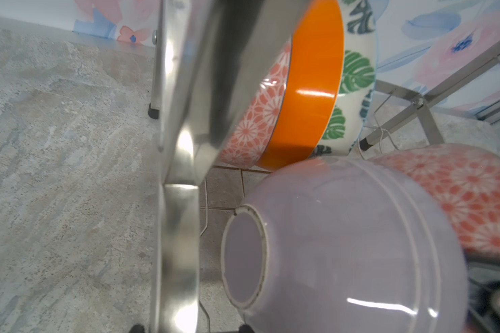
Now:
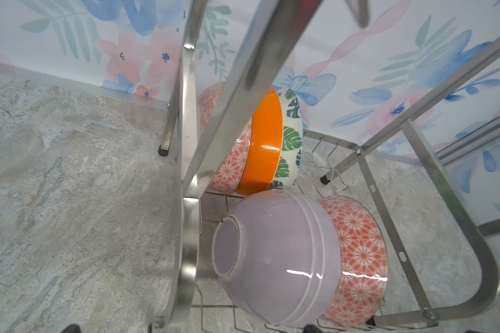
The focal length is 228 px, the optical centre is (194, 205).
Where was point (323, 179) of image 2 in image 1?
[363, 143]
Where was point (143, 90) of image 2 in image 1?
[128, 33]
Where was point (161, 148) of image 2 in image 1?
[151, 108]
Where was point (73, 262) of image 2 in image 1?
[40, 274]
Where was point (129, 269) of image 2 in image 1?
[118, 278]
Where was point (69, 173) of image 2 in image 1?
[30, 150]
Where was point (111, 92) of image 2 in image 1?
[85, 37]
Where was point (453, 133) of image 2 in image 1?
out of view
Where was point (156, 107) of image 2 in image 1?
[146, 55]
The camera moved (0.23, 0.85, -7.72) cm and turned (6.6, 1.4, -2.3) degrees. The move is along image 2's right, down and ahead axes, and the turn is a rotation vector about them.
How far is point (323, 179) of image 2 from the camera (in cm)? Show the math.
Same point in image 1: (363, 143)
Lens distortion: small
Without the rotation = (363, 143) rotated by (-6.6, -1.4, 2.3) degrees = (353, 178)
Disparity in x = 353 - 323 = 30 px
Pixels from centre = 353 - 194 = 159 px
Depth = (focal length · move right - pixels from centre · move ahead) / disparity = (228 · 0.23 - 159 · (-7.72)) / 30 = (52.44 - (-1227.48)) / 30 = 1279.92 / 30 = 42.7 cm
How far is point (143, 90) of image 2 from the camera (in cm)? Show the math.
Same point in image 1: (128, 33)
Lens distortion: small, but non-square pixels can throw off triangulation
Depth by eye ≈ 40.3 cm
